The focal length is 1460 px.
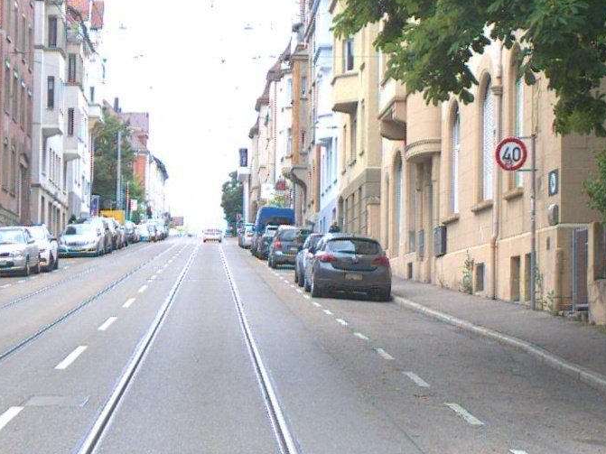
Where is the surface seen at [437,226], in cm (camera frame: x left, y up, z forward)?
(-346, 1, 3763)

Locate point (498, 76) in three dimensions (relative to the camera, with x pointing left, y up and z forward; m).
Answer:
(-4.04, 2.99, 30.48)

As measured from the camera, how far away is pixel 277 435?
1099cm

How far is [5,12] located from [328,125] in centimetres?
1623

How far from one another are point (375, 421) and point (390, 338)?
8.85m

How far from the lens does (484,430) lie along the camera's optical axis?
11893 millimetres

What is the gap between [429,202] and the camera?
128 ft

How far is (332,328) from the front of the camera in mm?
22587

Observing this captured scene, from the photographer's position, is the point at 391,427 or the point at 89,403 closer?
the point at 391,427

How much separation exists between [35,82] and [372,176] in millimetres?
29609

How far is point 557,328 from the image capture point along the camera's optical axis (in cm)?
2181

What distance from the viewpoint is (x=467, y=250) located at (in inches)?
1313

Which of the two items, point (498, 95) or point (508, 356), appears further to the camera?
point (498, 95)

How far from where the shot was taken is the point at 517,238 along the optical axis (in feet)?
92.0

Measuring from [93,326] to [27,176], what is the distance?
51771 millimetres

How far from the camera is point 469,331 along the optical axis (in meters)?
23.0

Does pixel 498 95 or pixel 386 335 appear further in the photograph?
pixel 498 95

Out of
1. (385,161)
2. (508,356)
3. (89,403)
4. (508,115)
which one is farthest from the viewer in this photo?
(385,161)

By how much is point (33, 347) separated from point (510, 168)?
11.0 meters

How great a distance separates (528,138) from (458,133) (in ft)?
30.6

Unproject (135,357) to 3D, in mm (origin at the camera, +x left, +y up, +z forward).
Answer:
(2005, -1484, 17294)

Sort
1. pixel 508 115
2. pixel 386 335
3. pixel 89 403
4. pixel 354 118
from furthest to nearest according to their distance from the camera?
pixel 354 118 → pixel 508 115 → pixel 386 335 → pixel 89 403

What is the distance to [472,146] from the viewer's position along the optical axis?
3333 centimetres
